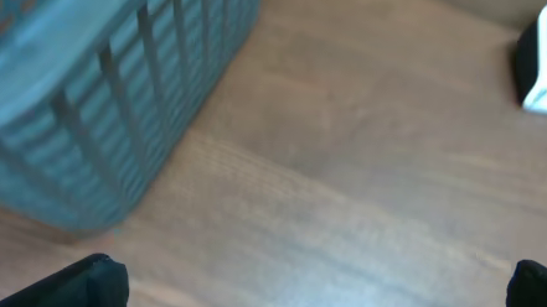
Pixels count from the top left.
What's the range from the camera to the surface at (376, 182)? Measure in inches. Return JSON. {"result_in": 18.2}
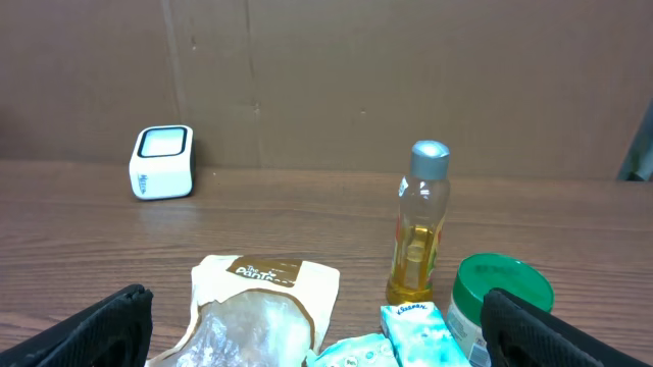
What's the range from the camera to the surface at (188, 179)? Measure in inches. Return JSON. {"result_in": 20.6}
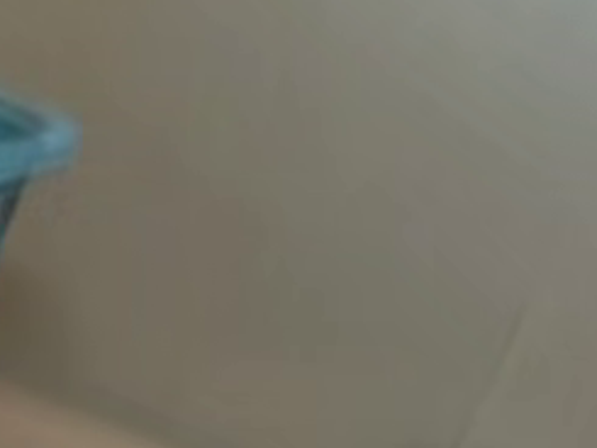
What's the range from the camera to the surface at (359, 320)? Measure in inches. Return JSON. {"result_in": 27.1}
